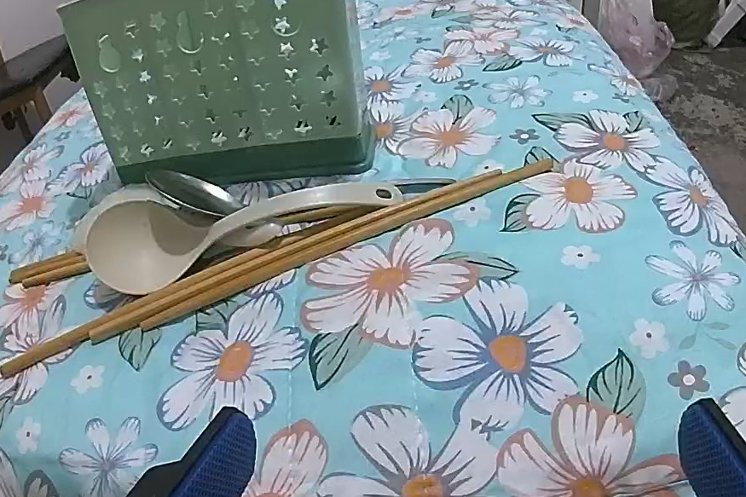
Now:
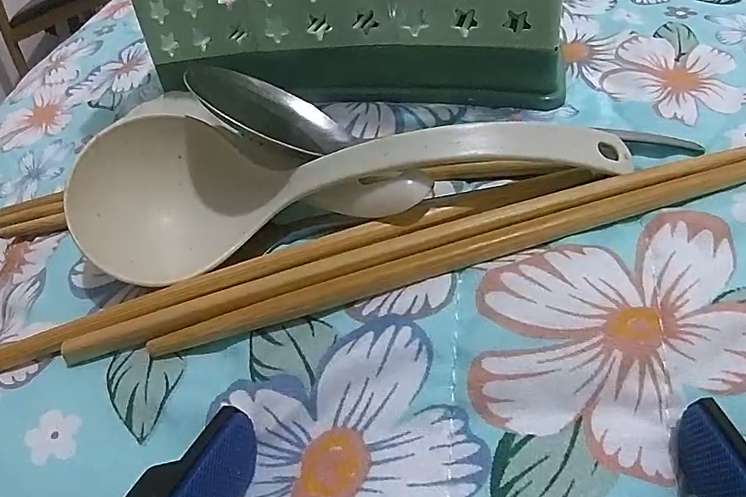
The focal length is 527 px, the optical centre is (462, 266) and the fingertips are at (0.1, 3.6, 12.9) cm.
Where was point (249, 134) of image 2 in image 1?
[185, 208]
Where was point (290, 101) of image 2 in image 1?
[206, 187]
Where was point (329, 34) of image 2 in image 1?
[225, 142]
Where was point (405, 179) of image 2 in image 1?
[269, 224]
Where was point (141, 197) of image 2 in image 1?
[126, 249]
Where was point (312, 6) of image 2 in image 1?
[213, 126]
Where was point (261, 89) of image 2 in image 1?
[189, 181]
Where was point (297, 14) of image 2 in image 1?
[205, 131]
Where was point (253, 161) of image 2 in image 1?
[188, 223]
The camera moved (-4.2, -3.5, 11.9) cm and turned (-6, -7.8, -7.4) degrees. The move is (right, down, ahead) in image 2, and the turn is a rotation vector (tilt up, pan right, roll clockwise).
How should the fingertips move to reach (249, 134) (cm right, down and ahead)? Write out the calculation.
In image 1: (185, 208)
Lens distortion: too large to triangulate
Depth ≈ 15.4 cm
Right of the camera ≈ -6.8 cm
Down from the camera ≈ -4.2 cm
Offset = (right, down, depth) - fingertips = (-6.8, -4.2, 15.4) - (0.1, 3.6, 12.9) = (-6.9, -7.8, 2.5) cm
Is that point where the fingertips would close? no
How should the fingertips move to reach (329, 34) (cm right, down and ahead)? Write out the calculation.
In image 1: (225, 142)
Lens distortion: noticeable, but triangulation still works here
Without the rotation = (225, 142) rotated by (6, 7.8, 7.4) degrees = (321, 65)
Parallax in y = 65 - 34 = 31 px
Pixels from centre = 65 - 266 = -201 px
Depth = (focal length × move down - pixels from centre × move ahead) / parallax = (527 × (-3.5) - (-201) × 11.9) / 31 = (-1844.5 - (-2391.9)) / 31 = 547.4 / 31 = 17.7 cm
Right of the camera ≈ -4.9 cm
Down from the camera ≈ -8.6 cm
Offset = (right, down, depth) - fingertips = (-4.9, -8.6, 17.7) - (0.1, 3.6, 12.9) = (-5.0, -12.2, 4.8) cm
Is that point where the fingertips would close? no
